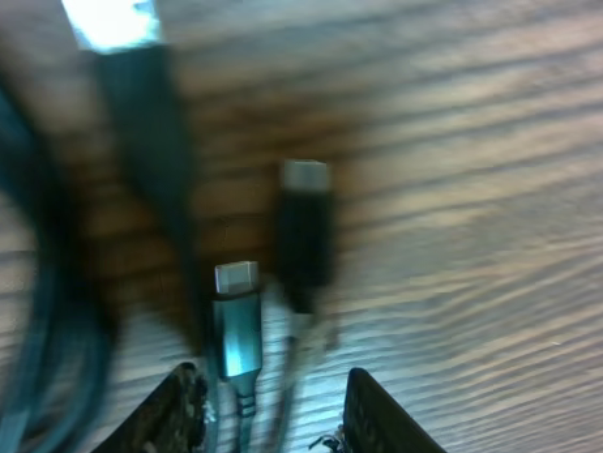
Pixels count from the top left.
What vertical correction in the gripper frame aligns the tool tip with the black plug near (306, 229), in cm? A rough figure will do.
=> Move the gripper 3 centimeters up.
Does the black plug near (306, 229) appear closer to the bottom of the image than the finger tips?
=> No.
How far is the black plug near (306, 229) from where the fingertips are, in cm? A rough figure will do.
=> Something like 4 centimeters.
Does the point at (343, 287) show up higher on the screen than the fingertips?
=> Yes.
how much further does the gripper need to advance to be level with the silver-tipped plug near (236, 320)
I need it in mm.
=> 8 millimeters forward.
